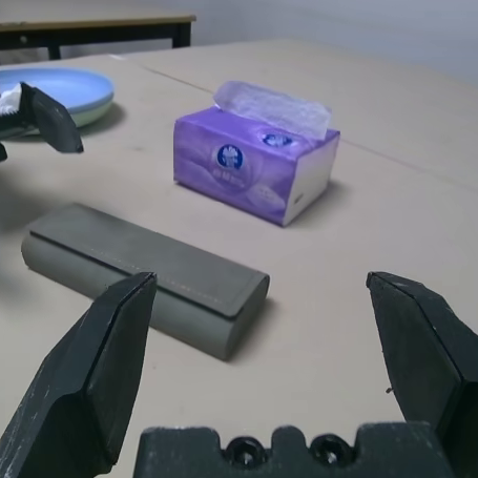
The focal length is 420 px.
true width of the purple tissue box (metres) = 0.073
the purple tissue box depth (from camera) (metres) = 0.325
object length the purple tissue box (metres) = 0.140
